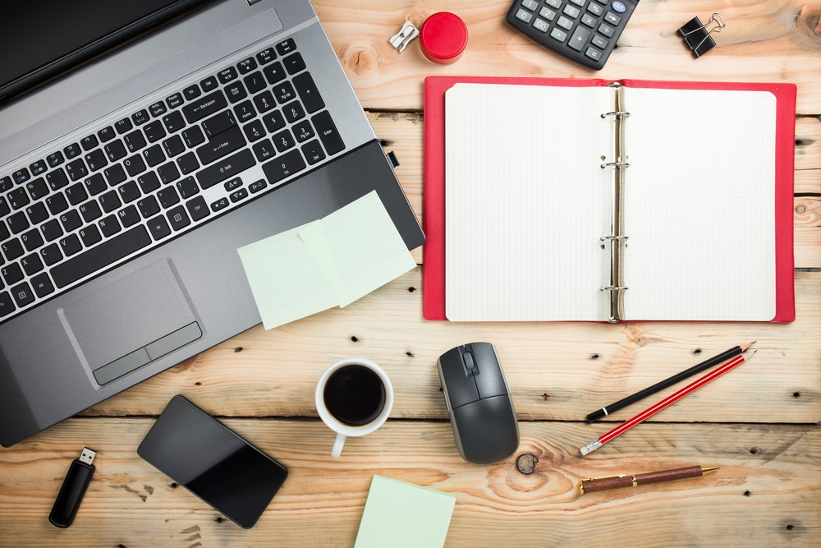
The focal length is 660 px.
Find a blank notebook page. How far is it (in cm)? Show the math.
Position in the image: (525, 200)
Edge pixels: (520, 319), (530, 85)
Apparent size = sqrt((530 - 520)^2 + (319 - 85)^2) = 234 px
Actual size ≈ 20.9 cm
Distance = focal length * actual size / apparent size = 660 * 20.9 / 234 = 58.9 cm
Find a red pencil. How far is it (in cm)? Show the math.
Position in the image: (662, 405)
Edge pixels: (580, 451), (754, 352)
Apparent size = sqrt((754 - 580)^2 + (451 - 352)^2) = 200 px
Actual size ≈ 18.0 cm
Distance = focal length * actual size / apparent size = 660 * 18.0 / 200 = 59.4 cm
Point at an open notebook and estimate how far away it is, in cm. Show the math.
Position in the image: (611, 200)
Edge pixels: (427, 196), (788, 203)
Apparent size = sqrt((788 - 427)^2 + (203 - 196)^2) = 361 px
Actual size ≈ 32.5 cm
Distance = focal length * actual size / apparent size = 660 * 32.5 / 361 = 59.4 cm
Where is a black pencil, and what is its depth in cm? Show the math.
Position in the image: (667, 382)
Edge pixels: (588, 420), (754, 343)
Apparent size = sqrt((754 - 588)^2 + (420 - 343)^2) = 183 px
Actual size ≈ 16.5 cm
Distance = focal length * actual size / apparent size = 660 * 16.5 / 183 = 59.5 cm
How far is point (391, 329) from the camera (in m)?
0.590
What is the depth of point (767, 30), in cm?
60.6
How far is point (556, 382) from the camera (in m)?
0.597
